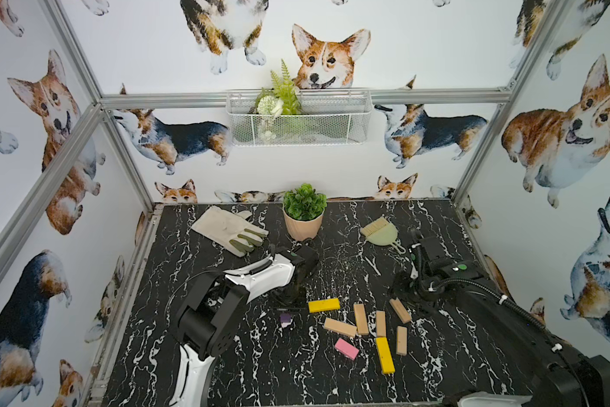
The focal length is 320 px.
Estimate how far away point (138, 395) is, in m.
0.817
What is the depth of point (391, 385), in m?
0.825
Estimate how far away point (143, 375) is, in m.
0.848
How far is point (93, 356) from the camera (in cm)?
92.4
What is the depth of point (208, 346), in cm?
52.5
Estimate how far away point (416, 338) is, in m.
0.905
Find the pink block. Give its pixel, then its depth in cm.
(345, 348), 87.6 cm
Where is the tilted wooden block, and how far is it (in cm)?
(349, 329), 91.3 cm
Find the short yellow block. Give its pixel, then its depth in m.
(320, 305), 0.957 m
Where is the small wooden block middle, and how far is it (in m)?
(380, 316), 0.935 m
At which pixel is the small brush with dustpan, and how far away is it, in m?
(381, 232), 1.142 m
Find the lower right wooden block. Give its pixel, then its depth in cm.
(402, 331), 90.8 cm
